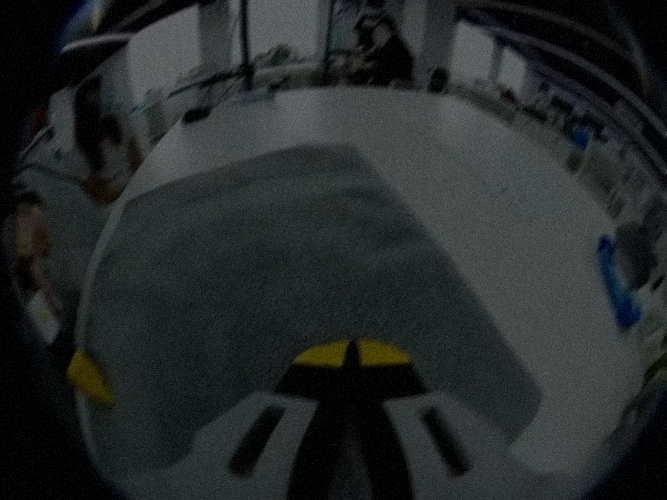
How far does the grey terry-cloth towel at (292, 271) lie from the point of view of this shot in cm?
15.1
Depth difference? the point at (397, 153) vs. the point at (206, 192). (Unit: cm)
7.3
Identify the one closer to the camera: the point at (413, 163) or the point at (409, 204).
point at (409, 204)
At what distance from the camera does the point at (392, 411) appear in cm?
5.0
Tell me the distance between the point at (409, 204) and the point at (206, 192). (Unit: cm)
22.3
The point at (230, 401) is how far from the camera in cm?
8.8
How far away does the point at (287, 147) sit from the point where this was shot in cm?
28.5
